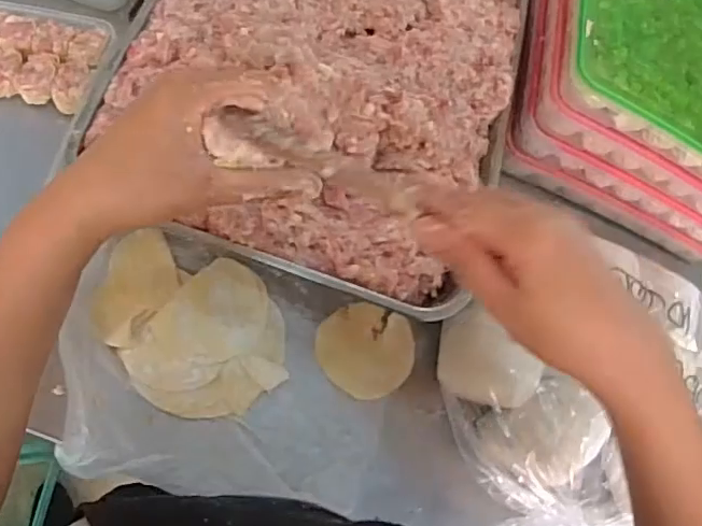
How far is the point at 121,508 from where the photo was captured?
265mm

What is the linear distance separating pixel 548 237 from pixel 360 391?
28.4 cm

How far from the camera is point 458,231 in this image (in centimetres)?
32.2

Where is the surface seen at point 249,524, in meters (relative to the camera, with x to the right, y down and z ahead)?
(-0.046, 0.118, 0.281)

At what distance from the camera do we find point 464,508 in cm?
54.0

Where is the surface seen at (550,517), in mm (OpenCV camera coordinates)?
(172, 210, 515)

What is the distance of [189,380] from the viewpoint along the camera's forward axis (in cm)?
49.8

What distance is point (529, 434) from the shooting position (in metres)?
0.490

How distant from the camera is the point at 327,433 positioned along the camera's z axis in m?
0.529

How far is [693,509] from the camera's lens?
297 mm

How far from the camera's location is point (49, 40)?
535 millimetres

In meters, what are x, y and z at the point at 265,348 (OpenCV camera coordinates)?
(-0.069, 0.069, 0.535)

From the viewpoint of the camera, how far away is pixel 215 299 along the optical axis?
1.733ft
